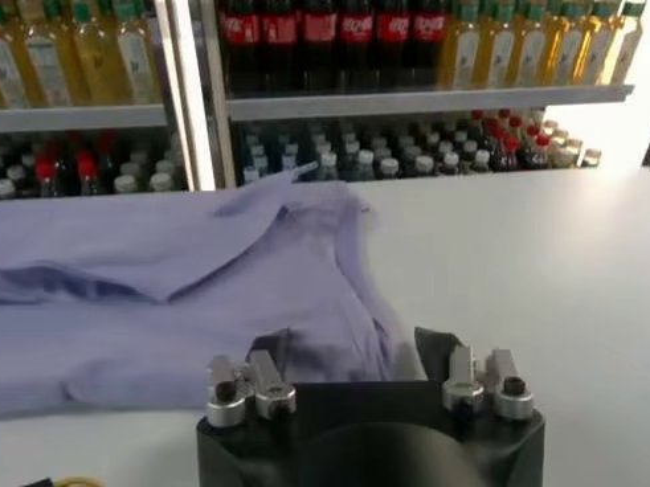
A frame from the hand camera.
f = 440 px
The estimated depth of the shirt located at (140, 286) from the camera is 0.264 metres.
The spot at pixel (272, 242) sits 0.303 metres from the camera.
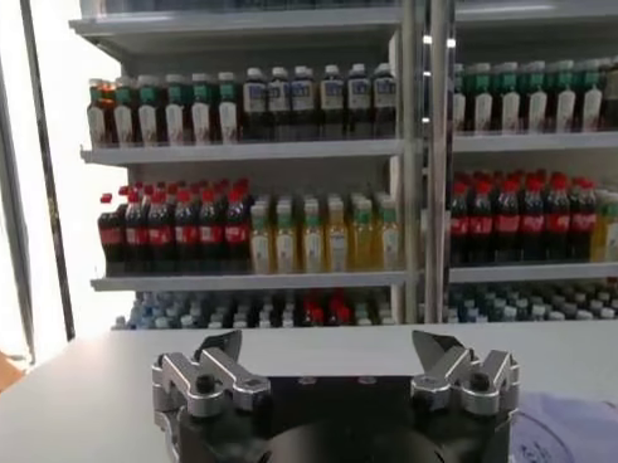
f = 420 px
The estimated depth of the shirt located at (612, 428) from the camera is 0.376 metres.
The spot at pixel (262, 335) sits 0.604 metres from the camera.
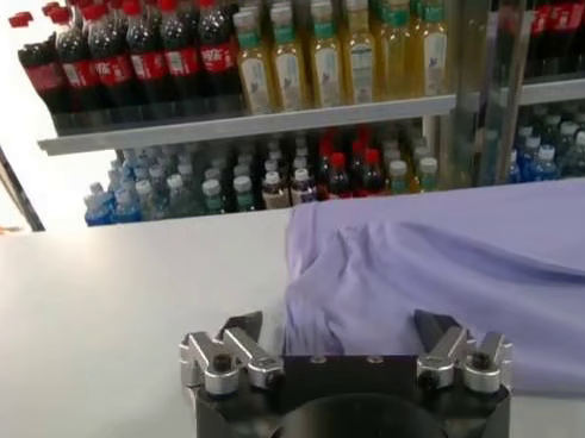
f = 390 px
The estimated depth of the shirt located at (493, 268) from the camera is 0.242 metres.
The spot at pixel (8, 226) sits 1.811 metres from the camera.
